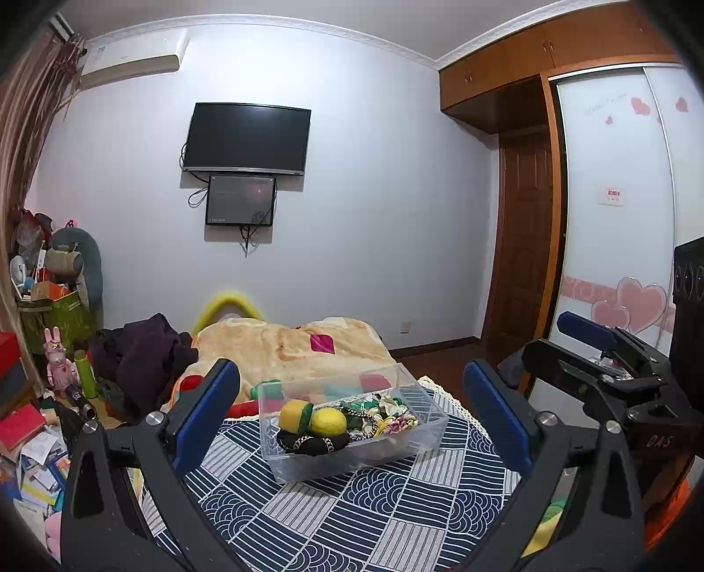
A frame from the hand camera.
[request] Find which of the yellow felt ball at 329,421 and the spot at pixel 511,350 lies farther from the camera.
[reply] The spot at pixel 511,350
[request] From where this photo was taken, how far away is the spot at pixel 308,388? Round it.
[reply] 43cm
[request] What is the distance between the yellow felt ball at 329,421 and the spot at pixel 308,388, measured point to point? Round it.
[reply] 12cm
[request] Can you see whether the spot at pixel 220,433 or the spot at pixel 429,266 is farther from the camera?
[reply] The spot at pixel 429,266
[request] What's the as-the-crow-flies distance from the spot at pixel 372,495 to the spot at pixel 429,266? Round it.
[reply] 191cm
